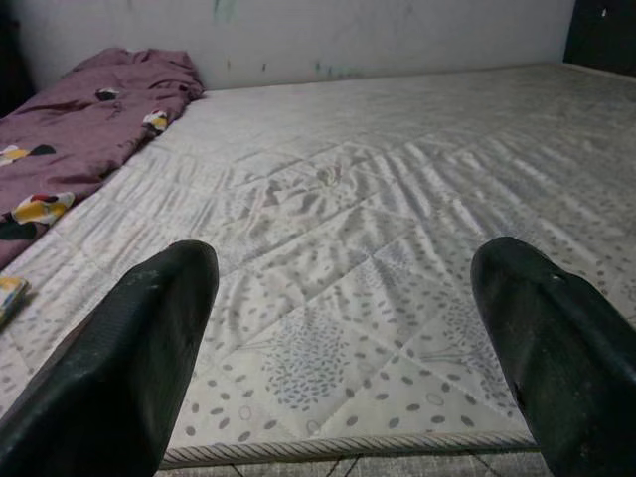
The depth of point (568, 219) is 47.0 centimetres.
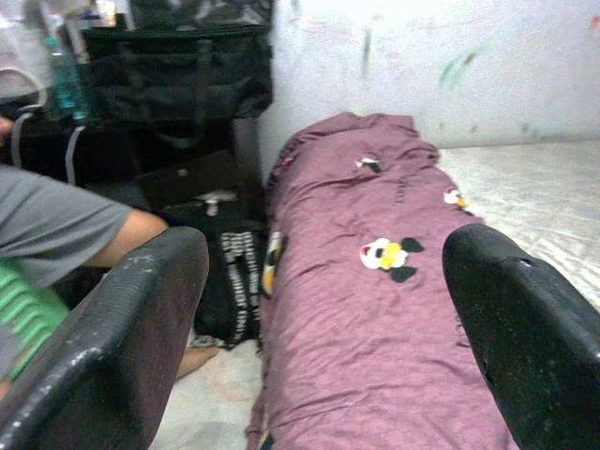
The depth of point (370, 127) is 125.7 centimetres.
